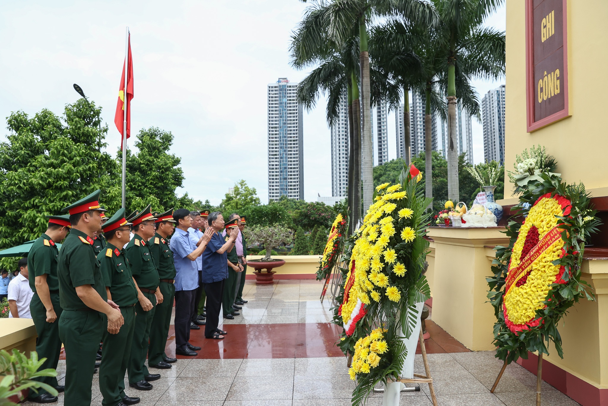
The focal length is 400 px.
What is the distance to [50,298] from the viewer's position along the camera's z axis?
4.00 m

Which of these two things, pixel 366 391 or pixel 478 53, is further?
pixel 478 53

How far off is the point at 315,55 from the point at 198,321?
449 inches

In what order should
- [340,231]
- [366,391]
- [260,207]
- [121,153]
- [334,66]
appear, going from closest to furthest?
[366,391] → [340,231] → [334,66] → [121,153] → [260,207]

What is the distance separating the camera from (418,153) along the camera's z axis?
133 feet

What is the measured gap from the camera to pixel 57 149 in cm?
1305

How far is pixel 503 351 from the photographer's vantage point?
3.51 metres

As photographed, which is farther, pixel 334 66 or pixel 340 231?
pixel 334 66

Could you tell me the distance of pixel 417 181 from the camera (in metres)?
3.21

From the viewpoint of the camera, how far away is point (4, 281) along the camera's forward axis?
308 inches

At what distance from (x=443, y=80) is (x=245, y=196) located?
3090 cm

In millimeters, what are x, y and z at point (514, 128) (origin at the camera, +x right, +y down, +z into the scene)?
(2963, -1055, 5602)

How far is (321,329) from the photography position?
630 cm

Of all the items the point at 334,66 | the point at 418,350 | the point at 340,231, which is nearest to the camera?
the point at 418,350

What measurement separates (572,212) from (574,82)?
75.9 inches

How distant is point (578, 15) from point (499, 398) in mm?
4007

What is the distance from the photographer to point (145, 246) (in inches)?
170

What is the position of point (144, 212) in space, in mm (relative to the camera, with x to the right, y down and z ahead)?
(-1761, 102, 4391)

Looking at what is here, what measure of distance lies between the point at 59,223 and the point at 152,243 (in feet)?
3.14

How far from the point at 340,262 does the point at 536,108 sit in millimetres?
3457

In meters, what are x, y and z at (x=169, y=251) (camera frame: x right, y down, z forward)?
(-1.63, 0.59, 4.80)

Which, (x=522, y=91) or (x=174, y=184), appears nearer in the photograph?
(x=522, y=91)

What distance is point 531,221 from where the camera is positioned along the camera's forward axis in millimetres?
3658
